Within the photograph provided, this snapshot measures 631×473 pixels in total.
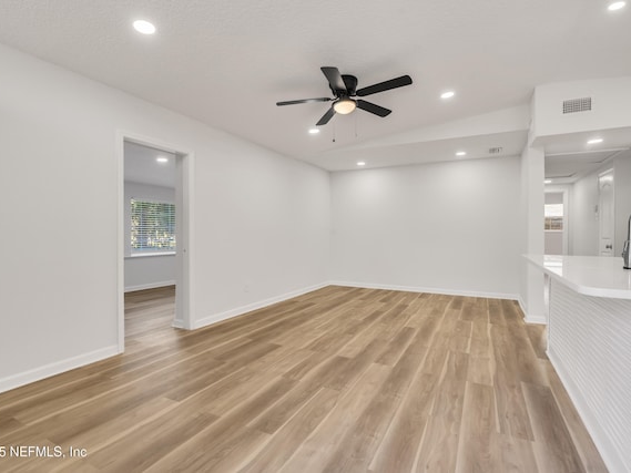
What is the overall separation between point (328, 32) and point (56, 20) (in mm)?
1908

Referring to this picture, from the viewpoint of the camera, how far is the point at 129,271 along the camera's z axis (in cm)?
707

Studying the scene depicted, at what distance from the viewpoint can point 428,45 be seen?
282 centimetres

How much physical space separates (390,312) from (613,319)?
3.17 meters

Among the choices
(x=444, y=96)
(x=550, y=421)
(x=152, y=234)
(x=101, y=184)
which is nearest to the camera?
(x=550, y=421)

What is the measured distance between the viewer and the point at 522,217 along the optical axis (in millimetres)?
5024

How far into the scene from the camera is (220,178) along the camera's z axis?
14.8 ft

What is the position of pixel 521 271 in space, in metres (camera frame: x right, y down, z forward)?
(3.23, 0.56, 5.24)

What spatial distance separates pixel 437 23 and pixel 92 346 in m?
4.02

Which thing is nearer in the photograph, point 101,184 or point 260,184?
point 101,184

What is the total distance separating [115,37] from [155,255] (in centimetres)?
580

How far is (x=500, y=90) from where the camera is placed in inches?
148

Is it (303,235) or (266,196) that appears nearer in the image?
(266,196)

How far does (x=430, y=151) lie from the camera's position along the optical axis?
17.8 feet

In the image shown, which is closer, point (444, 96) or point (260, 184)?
point (444, 96)

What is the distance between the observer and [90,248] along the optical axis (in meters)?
3.15

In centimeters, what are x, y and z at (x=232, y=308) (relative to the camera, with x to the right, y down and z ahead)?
(-114, 99, 469)

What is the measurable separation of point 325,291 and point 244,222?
240 centimetres

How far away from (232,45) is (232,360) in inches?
107

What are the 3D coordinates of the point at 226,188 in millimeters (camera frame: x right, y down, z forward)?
(-1204, -648, 4624)

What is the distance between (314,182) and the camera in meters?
6.79

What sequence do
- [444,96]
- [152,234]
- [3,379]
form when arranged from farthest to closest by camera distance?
[152,234] → [444,96] → [3,379]

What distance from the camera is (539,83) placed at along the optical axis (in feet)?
11.9
